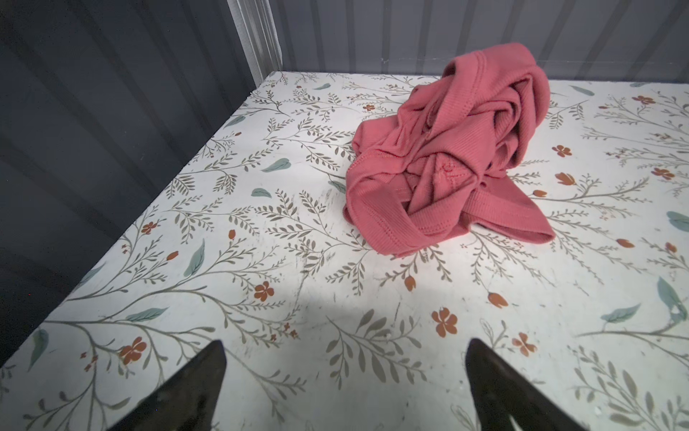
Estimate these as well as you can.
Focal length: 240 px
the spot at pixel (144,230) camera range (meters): 0.226
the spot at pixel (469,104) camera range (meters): 0.165
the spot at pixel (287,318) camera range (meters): 0.167
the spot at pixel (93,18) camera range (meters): 0.217
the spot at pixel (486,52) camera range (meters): 0.178
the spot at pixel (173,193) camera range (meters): 0.253
